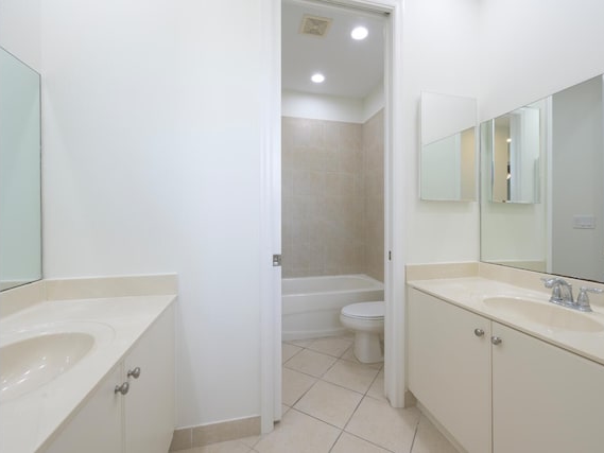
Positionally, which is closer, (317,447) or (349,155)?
(317,447)

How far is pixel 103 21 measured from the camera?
1321 mm

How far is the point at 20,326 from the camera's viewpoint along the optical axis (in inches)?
39.1

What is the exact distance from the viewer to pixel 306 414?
5.36ft

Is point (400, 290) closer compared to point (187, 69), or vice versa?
point (187, 69)

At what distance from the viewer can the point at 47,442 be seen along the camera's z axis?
1.56 feet

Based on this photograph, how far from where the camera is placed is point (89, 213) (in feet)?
4.34

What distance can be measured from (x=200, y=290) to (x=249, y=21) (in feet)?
4.62

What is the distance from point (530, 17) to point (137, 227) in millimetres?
2308

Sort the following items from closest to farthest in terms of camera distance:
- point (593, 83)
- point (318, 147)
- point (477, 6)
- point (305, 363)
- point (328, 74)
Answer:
point (593, 83)
point (477, 6)
point (305, 363)
point (328, 74)
point (318, 147)

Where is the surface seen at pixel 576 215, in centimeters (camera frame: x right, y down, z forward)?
(130, -5, 128)

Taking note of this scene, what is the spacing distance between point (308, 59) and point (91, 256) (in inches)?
92.9

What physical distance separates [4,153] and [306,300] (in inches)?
89.5

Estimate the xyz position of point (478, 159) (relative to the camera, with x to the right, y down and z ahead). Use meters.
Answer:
(1.14, -0.43, 1.77)

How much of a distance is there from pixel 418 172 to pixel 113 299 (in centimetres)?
175

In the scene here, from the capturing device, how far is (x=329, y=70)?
2780mm

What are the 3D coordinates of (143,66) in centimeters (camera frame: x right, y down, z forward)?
(-75, -77, 136)

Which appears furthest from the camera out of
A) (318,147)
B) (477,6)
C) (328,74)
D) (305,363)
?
(318,147)

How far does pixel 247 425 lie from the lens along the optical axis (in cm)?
146

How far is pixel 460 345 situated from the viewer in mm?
1240

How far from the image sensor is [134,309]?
117cm

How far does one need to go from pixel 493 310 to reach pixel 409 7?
175 centimetres

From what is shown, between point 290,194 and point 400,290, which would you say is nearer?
point 400,290
